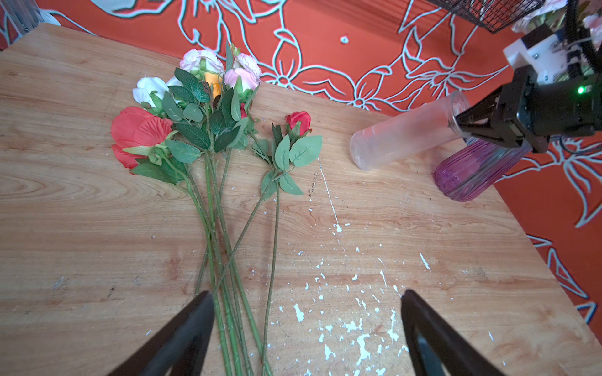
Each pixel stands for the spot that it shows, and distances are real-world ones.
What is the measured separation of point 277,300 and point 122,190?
253 mm

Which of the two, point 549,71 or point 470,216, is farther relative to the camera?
point 470,216

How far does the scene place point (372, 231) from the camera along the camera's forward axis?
0.388 m

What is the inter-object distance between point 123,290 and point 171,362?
0.778 feet

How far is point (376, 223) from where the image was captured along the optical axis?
1.316 feet

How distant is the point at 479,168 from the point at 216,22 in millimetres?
641

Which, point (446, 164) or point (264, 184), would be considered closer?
point (264, 184)

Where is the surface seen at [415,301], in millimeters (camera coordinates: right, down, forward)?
(44, 45, 84)

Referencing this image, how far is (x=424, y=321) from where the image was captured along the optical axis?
7.7 centimetres

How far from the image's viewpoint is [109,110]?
0.346 m

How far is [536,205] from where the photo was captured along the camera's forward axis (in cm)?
59.0

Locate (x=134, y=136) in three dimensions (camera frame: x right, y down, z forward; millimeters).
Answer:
(-230, -55, 281)

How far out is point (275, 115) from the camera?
1.565ft

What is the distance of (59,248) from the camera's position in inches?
9.22

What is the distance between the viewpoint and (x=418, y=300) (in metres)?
0.084

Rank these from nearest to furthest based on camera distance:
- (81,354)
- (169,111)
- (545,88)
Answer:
1. (81,354)
2. (545,88)
3. (169,111)

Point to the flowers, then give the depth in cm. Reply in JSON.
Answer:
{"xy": [208, 130], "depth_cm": 35.2}

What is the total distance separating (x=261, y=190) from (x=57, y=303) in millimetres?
246
